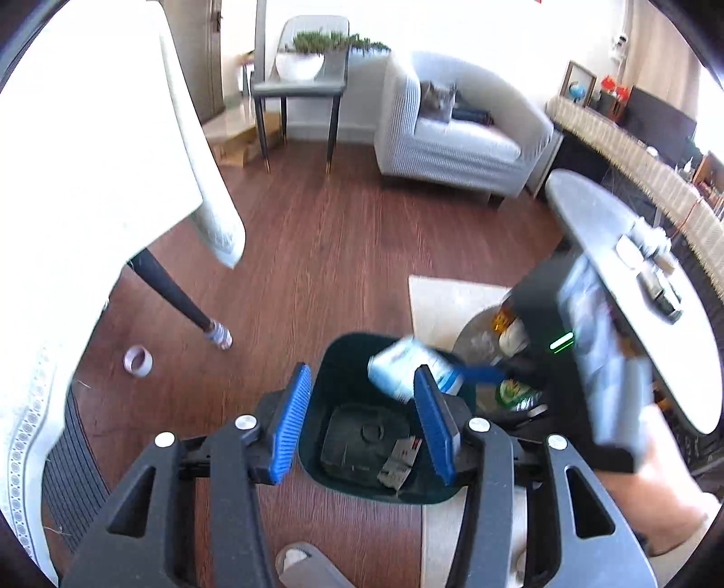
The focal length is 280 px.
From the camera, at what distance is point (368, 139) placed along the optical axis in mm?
1480

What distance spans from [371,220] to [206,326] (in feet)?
2.319

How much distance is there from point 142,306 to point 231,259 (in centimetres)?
54.7

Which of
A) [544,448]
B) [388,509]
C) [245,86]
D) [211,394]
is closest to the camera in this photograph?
[544,448]

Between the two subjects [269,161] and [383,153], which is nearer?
[383,153]

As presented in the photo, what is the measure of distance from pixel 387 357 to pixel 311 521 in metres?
0.465

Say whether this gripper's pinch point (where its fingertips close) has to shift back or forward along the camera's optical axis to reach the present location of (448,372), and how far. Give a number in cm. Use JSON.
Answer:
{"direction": "forward", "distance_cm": 9.6}

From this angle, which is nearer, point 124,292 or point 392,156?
point 124,292

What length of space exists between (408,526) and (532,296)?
0.592 m

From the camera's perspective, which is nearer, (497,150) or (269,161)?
(497,150)

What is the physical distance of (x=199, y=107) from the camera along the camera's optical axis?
161.2cm

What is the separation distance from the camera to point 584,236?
0.693ft

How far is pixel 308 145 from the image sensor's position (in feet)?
4.658

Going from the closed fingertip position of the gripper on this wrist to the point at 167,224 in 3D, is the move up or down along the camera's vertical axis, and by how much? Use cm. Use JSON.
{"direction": "up", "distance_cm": 12.3}

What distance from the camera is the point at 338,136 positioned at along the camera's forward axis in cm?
147.0

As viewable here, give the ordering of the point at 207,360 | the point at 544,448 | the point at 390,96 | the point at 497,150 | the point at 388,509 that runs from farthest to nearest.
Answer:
the point at 497,150 → the point at 390,96 → the point at 207,360 → the point at 388,509 → the point at 544,448

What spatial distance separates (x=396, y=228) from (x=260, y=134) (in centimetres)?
76.7

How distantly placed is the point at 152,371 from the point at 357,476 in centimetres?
58.2

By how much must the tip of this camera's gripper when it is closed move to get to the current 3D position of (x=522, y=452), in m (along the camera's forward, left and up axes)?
(-0.064, -0.051, -0.013)

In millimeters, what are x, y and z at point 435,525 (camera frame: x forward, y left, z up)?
(436, -164, -489)

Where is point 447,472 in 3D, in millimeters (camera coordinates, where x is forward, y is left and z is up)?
(64, -25, -49)

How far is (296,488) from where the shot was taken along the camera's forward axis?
0.474 m

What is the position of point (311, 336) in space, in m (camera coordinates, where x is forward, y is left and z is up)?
(0.703, 0.122, -0.094)

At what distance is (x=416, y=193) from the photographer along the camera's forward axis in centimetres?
118.6

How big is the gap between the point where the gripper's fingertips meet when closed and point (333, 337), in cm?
58.2

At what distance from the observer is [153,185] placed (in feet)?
0.727

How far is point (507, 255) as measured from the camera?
1.001 m
